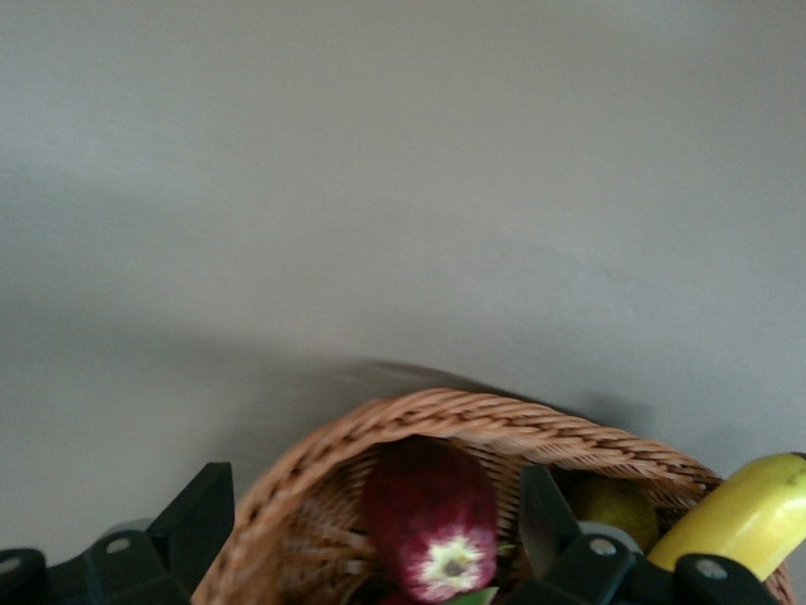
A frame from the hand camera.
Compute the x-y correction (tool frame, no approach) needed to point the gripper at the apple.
right 2.2 cm and down 4.2 cm
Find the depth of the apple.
22.7 cm
